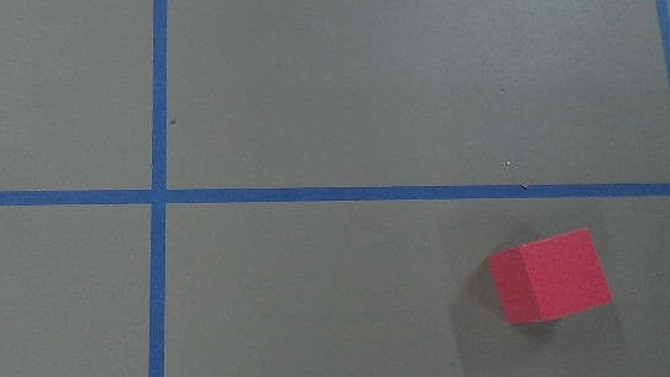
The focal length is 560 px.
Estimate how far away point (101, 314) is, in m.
0.382
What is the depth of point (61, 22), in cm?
41.6
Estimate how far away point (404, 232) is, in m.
0.408
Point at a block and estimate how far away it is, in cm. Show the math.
Pixel: (550, 277)
Edges: (499, 293), (600, 263)
Apparent size = √((600 - 499)² + (293 - 263)²) = 105 px
Actual size ≈ 6.8 cm
Depth = focal length · actual size / apparent size = 560 · 6.8 / 105 = 36.3 cm
